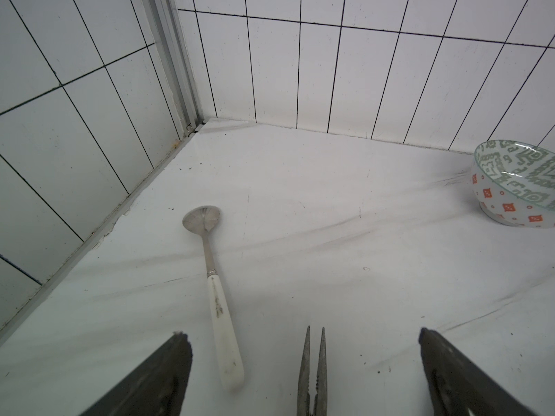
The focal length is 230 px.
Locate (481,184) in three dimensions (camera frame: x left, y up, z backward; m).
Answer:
(-0.219, 0.024, -0.231)

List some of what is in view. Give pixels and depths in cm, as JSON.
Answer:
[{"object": "white-handled spoon", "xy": [214, 288], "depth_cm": 20.4}, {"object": "green-patterned bowl", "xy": [538, 183], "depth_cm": 25.3}]

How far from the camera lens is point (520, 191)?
263 mm

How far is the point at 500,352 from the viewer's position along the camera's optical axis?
0.16 m

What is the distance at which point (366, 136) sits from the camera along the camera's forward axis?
394 mm

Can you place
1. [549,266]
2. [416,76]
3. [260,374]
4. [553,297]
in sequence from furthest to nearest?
[416,76] → [549,266] → [553,297] → [260,374]

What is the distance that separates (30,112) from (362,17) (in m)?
0.40

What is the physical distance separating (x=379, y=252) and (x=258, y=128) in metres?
0.28

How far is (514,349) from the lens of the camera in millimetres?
163

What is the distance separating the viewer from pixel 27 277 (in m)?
0.24

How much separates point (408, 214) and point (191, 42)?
15.77 inches

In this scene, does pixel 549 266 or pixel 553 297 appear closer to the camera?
pixel 553 297

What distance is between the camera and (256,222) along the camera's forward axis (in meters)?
0.25

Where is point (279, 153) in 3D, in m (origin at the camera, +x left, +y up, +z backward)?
(-0.005, 0.076, -0.349)

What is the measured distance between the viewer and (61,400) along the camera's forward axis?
0.16m

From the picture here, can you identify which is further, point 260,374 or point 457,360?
point 260,374

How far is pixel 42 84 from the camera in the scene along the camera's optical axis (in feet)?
0.88

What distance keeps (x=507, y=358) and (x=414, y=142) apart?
31.1cm
